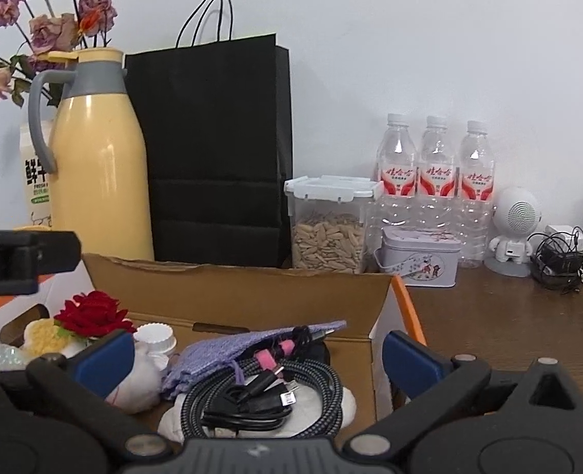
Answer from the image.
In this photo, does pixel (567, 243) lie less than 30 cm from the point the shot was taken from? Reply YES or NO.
NO
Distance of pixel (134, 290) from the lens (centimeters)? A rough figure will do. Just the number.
38
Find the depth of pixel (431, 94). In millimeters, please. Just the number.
555
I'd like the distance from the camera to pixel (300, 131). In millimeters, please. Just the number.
608
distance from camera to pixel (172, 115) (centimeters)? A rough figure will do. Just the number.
53
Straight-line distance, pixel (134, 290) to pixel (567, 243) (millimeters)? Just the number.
614
